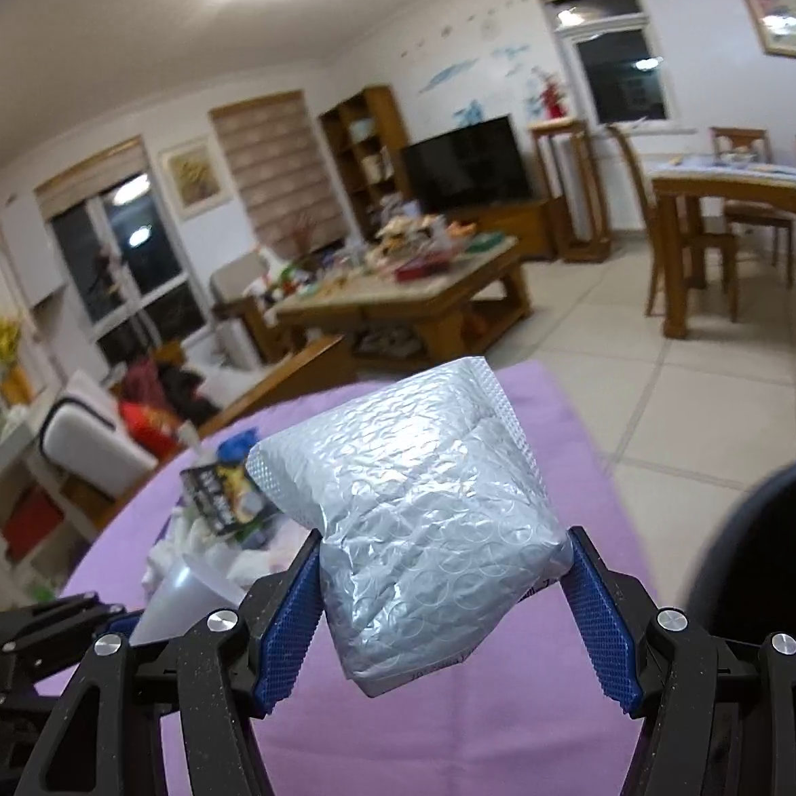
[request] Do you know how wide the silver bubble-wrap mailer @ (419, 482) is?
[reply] Maybe 2.6 inches.
